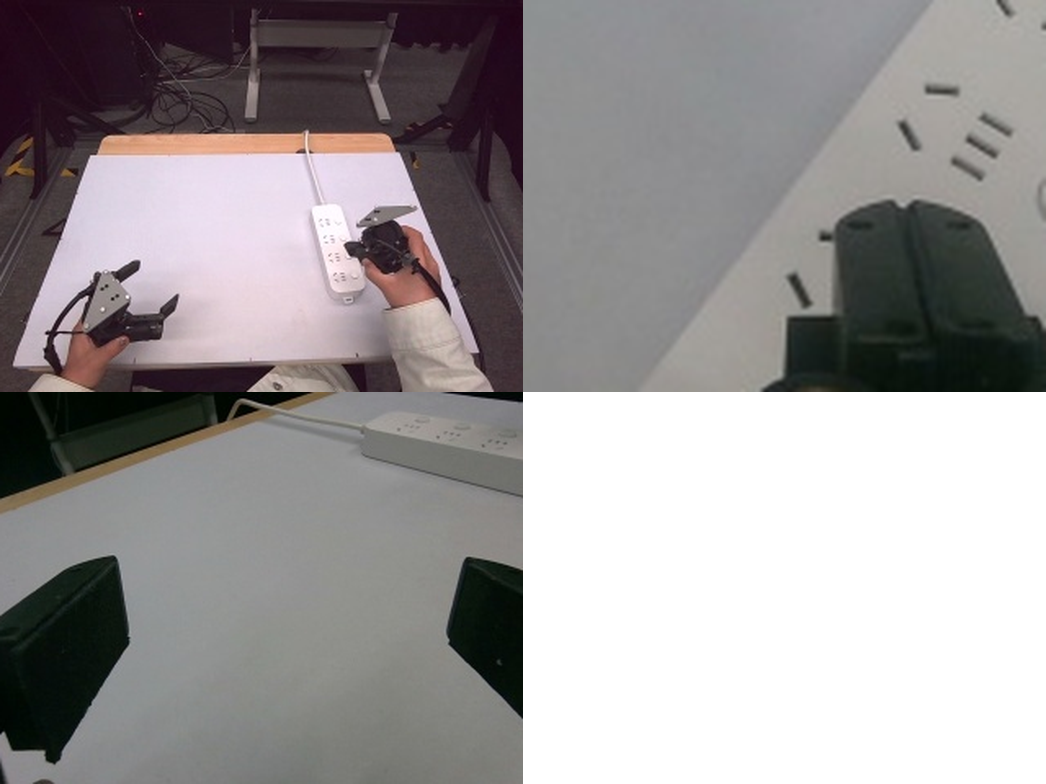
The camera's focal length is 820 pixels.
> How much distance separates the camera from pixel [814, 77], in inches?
8.5
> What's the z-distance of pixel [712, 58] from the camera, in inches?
8.5
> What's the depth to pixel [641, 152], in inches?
8.1
